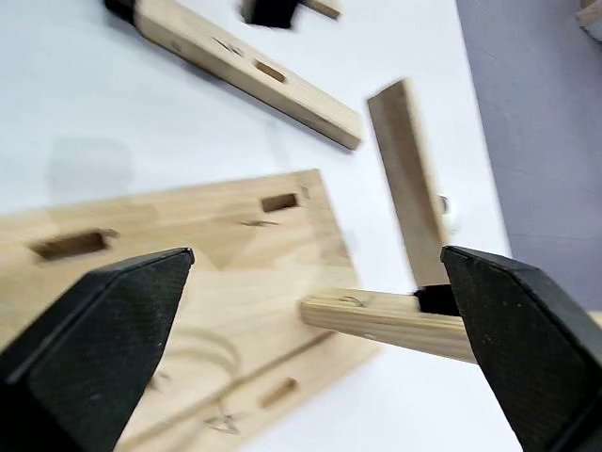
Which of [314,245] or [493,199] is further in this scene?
[493,199]

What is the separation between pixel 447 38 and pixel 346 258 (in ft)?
1.52

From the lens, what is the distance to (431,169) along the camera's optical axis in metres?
0.15

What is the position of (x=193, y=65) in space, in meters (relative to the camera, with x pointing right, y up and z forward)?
(-0.107, 0.157, 0.258)

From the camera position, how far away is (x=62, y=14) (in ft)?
0.71

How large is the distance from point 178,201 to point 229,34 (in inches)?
6.61

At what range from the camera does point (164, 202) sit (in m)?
0.20

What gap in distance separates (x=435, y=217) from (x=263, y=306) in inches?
5.35

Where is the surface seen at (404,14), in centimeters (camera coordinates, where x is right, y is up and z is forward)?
(14.3, 34.7, 43.9)

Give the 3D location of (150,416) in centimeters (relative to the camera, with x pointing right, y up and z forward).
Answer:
(-9.9, -10.8, 17.6)

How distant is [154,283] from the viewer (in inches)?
3.09

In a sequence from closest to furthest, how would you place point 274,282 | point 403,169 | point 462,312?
point 462,312, point 403,169, point 274,282

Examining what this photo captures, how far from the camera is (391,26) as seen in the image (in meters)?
0.41

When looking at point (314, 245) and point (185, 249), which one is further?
point (314, 245)

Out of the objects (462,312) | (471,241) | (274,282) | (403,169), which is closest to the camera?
(462,312)

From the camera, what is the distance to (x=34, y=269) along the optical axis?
16.0 cm

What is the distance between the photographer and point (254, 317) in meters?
0.21

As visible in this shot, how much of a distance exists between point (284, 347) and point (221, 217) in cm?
11.1

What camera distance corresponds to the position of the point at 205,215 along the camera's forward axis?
0.685 ft

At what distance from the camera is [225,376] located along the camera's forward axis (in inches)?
7.87

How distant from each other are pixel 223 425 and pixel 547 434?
19.0cm

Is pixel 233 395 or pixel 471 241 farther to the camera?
pixel 471 241

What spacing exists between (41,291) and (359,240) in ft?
0.83
